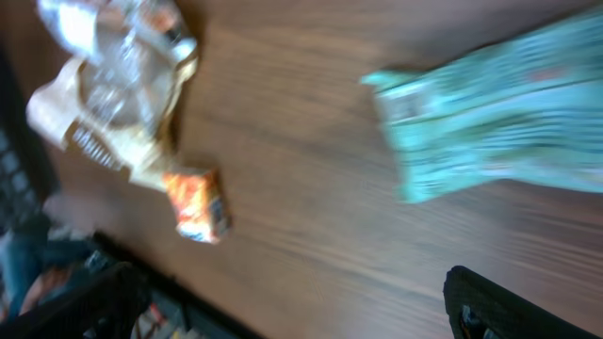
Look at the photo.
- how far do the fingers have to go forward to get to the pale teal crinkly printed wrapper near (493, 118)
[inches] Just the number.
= 2.4
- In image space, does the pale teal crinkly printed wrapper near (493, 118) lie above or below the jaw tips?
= above
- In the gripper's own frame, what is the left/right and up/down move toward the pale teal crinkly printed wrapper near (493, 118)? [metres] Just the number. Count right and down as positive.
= (0.086, -0.035)
